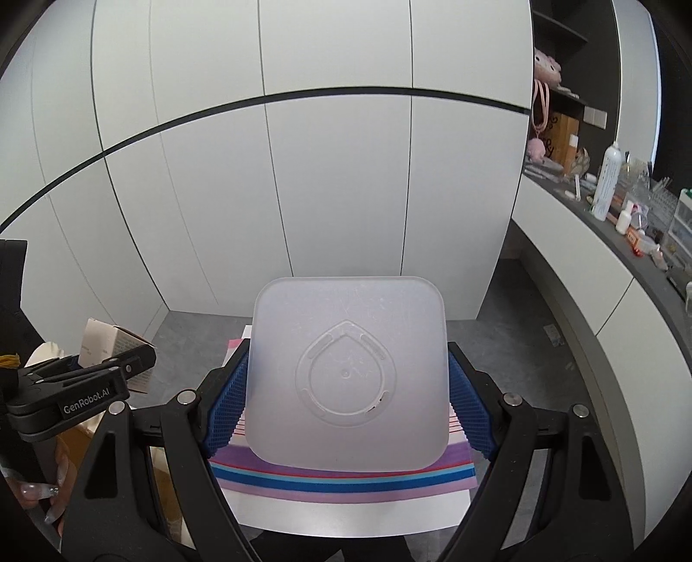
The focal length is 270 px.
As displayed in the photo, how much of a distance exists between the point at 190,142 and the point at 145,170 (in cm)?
29.6

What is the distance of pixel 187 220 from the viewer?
99.9cm

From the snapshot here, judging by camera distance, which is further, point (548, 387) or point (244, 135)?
point (548, 387)

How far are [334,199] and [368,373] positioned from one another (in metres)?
0.876

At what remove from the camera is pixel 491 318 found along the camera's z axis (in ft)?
4.139

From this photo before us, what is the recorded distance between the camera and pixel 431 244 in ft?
3.322

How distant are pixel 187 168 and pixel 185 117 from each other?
0.208m

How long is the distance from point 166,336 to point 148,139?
104.6 cm

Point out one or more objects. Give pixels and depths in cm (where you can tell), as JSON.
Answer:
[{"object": "translucent white square plastic container", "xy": [348, 372], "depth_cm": 10.2}, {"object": "long white counter", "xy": [605, 268]}]

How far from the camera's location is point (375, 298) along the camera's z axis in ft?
0.374

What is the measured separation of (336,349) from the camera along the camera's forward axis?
0.347ft

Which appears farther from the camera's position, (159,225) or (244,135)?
(159,225)

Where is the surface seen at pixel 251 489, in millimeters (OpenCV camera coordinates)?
(-191, 431, 377)

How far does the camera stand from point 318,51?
1.965 feet

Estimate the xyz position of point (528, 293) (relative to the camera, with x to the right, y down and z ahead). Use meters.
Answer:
(1.129, 0.124, 1.384)

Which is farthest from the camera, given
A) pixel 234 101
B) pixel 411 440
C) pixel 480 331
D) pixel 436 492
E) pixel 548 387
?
pixel 480 331

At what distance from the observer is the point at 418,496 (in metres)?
0.364

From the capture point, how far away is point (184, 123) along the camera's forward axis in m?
0.735
